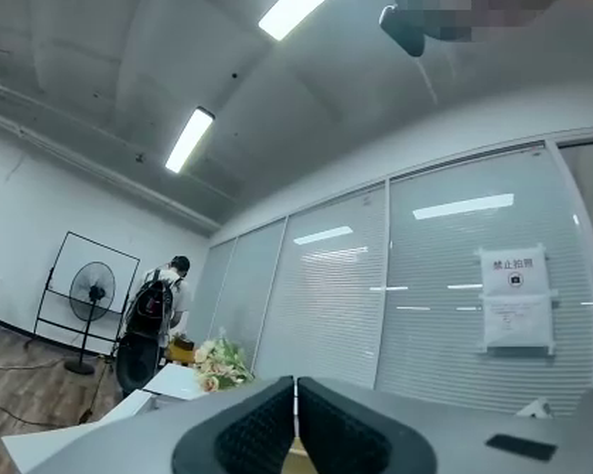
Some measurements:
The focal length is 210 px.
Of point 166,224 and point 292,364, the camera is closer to point 292,364.
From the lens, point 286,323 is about 5.4 ft away.
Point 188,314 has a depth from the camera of 11.4 ft.
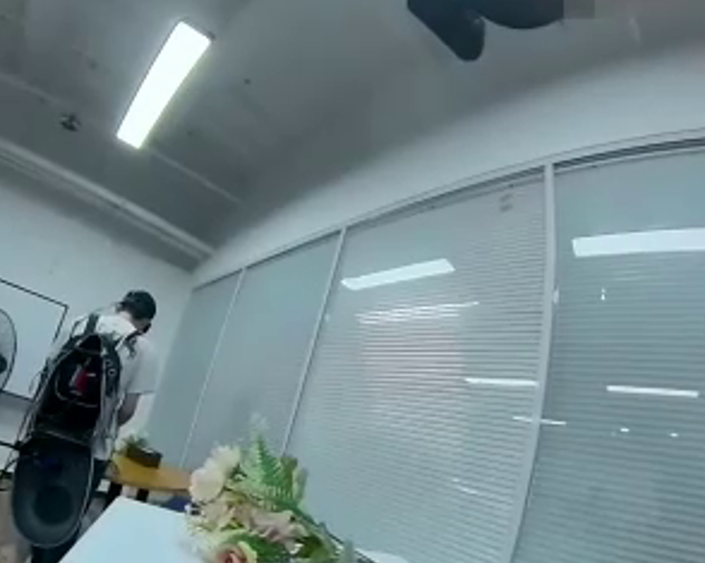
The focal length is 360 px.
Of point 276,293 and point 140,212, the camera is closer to point 276,293.
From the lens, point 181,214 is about 12.4 ft away.
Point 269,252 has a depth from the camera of 8.8 ft.
